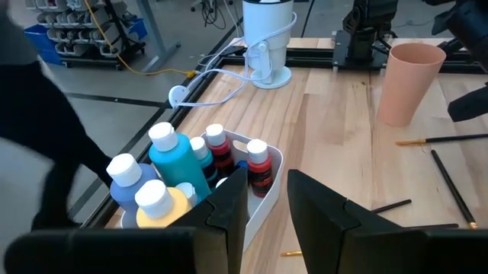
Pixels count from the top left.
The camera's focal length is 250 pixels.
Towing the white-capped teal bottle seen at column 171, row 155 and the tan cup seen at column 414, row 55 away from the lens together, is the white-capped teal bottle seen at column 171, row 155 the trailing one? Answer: Yes
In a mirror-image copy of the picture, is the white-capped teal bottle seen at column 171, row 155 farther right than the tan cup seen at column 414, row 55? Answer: Yes
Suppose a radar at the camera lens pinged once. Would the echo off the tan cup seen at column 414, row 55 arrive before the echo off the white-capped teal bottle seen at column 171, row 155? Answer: No
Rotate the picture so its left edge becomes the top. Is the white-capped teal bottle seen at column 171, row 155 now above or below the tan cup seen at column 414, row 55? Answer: Above
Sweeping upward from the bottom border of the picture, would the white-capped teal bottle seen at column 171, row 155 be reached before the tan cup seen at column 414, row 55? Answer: Yes
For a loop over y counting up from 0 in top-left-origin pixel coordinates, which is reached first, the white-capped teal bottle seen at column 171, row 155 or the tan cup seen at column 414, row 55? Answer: The tan cup
